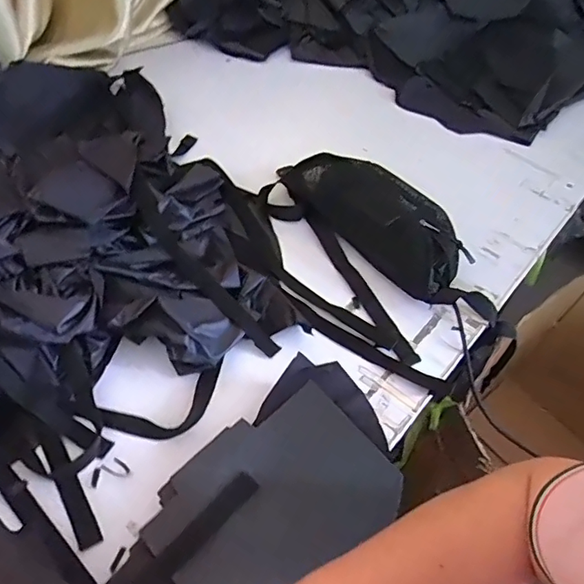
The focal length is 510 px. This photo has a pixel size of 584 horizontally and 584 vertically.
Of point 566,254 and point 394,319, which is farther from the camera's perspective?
point 566,254

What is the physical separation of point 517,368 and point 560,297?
0.279m

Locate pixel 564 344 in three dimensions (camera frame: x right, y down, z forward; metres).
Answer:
(0.694, 0.135, 1.266)

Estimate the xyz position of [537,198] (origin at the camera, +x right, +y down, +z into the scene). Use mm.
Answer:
(398, -150, 819)

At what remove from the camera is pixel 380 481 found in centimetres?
47.9

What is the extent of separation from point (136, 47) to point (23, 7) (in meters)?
0.232

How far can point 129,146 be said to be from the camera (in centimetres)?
64.2

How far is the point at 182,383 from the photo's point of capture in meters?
0.559

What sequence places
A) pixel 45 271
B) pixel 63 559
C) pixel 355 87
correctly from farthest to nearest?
pixel 355 87 > pixel 45 271 > pixel 63 559

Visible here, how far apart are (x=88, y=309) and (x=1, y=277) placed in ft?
0.317

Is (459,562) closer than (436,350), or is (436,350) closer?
(459,562)

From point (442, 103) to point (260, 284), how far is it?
57.1cm

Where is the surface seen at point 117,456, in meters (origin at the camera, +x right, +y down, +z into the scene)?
(-0.176, 0.167, 0.507)

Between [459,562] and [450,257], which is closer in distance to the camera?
[459,562]

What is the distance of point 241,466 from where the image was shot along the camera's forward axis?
488 mm

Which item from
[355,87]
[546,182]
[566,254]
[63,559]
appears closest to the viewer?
[63,559]

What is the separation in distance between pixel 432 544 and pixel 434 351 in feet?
1.000

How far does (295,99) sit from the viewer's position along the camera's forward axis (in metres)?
1.046

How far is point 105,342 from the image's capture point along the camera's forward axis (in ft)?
1.828

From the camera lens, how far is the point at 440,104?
38.05 inches

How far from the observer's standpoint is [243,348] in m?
0.592

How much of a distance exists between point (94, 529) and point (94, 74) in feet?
2.358

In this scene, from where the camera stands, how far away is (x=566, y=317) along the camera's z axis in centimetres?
120.6
